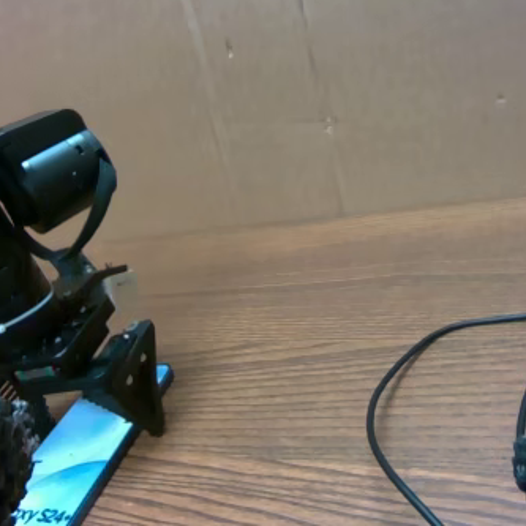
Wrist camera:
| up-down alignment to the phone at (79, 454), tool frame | Down 8.8 inches. |
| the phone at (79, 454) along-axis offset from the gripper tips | 7.9 inches. |
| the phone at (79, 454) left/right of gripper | Left. |
